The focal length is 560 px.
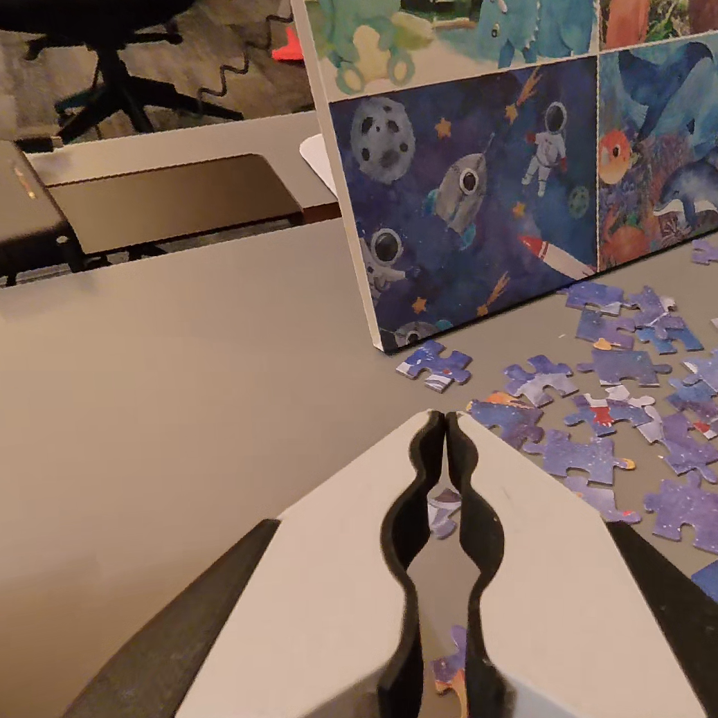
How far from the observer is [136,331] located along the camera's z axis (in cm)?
32.7

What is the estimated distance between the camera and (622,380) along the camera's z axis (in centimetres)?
27.3

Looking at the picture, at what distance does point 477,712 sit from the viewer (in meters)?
0.069

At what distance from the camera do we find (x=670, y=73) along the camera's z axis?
1.063ft

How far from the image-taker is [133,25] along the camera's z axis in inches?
77.56

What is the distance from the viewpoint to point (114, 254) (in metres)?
0.395

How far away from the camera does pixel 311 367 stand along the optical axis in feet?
0.973

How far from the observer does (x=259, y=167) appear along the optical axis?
0.471 metres

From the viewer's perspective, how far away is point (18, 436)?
0.274 meters

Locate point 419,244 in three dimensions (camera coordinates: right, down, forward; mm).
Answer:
(34, -50, 288)
